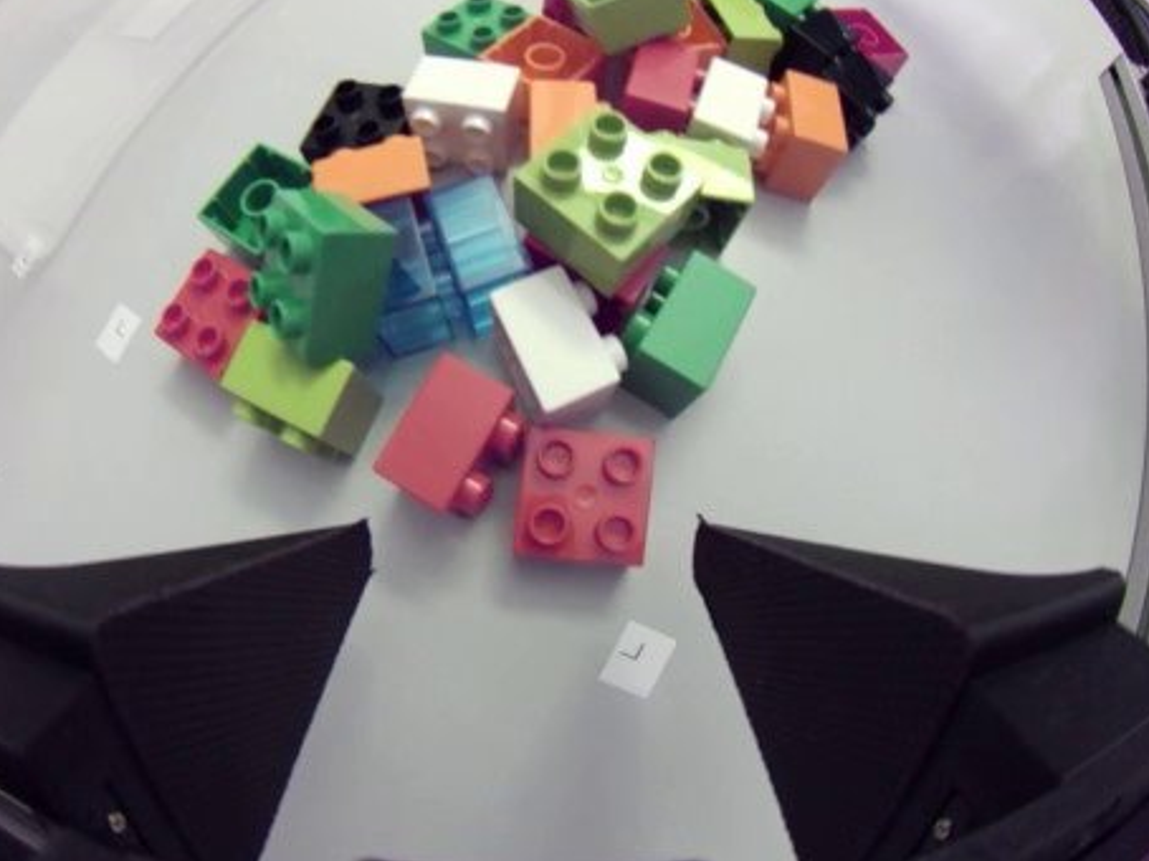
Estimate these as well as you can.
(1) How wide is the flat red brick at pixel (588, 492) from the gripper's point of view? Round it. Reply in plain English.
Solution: 3 cm wide.
